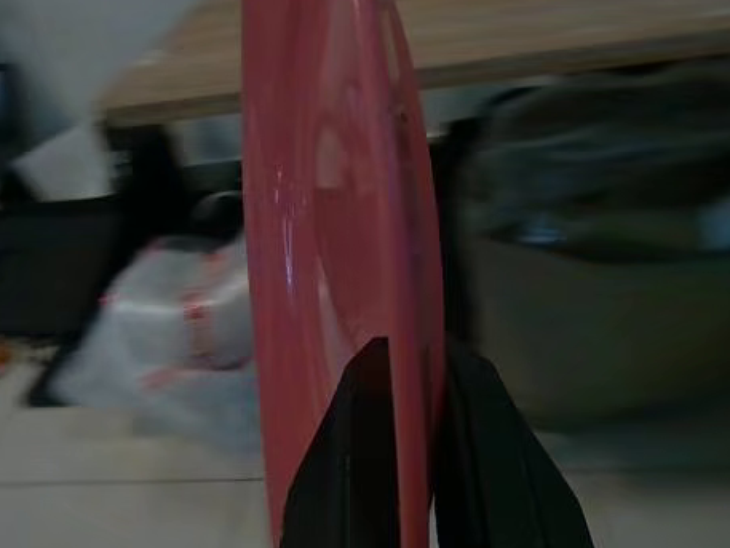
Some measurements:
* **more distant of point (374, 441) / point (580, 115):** point (580, 115)
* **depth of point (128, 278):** 110.2 centimeters
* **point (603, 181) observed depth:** 83.3 centimeters
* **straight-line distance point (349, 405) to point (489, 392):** 1.8 centimeters
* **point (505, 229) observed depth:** 85.7 centimeters
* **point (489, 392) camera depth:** 8.3 centimeters
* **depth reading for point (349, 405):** 7.8 centimeters
